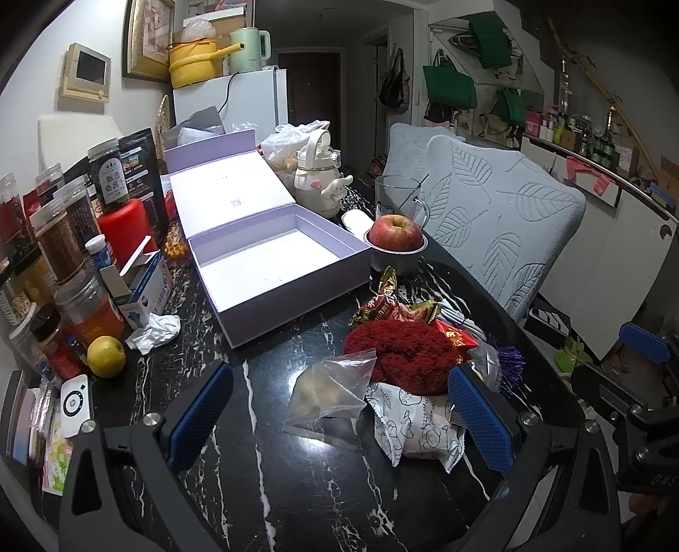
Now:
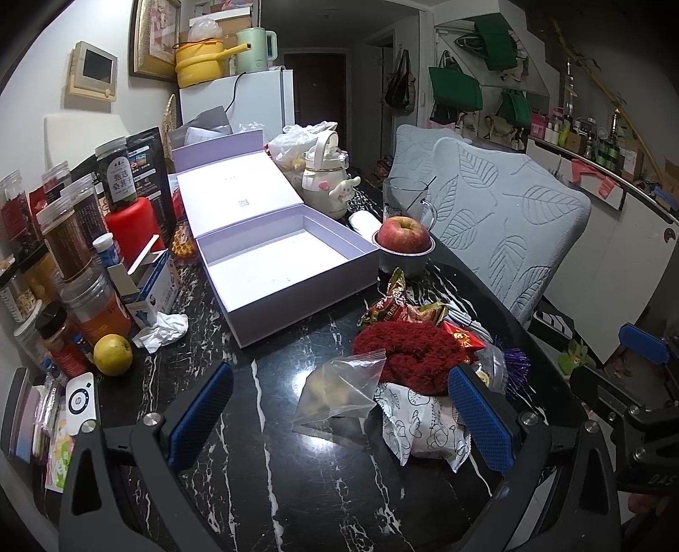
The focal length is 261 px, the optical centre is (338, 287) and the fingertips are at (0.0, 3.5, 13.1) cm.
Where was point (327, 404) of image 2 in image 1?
[317, 405]
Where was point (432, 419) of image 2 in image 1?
[424, 419]
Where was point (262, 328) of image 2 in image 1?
[254, 328]
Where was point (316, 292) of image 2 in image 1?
[308, 291]
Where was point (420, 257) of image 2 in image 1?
[412, 255]
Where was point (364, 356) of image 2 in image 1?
[355, 356]
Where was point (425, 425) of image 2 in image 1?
[416, 425]
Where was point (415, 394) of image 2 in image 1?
[406, 393]
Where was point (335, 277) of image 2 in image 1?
[327, 276]
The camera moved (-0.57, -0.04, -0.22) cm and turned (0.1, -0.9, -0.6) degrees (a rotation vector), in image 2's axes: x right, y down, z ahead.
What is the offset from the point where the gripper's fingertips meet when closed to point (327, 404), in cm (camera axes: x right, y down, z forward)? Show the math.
In image 1: (317, 405)
Lens distortion: small
Without the rotation = (317, 405) rotated by (-0.1, 0.9, 0.6) degrees = (320, 405)
Parallax in x = 320 - 327 = -7 px, too small to triangulate
Estimated depth: about 20.5 cm
Right of the camera: about -0.9 cm
Down from the camera: about 10.0 cm
Offset = (right, down, depth) - fingertips = (-0.9, 10.0, 20.5) - (0.0, 3.5, 13.1) = (-0.9, 6.5, 7.4) cm
Would the fingertips close on that exact spot? no
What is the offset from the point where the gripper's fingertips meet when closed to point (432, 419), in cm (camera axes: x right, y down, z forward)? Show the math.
In image 1: (424, 419)
Lens distortion: too large to triangulate
Estimated depth: about 17.5 cm
Right of the camera: about 7.4 cm
Down from the camera: about 10.3 cm
Offset = (right, down, depth) - fingertips = (7.4, 10.3, 17.5) - (0.0, 3.5, 13.1) = (7.4, 6.8, 4.4) cm
Would the fingertips close on that exact spot? no
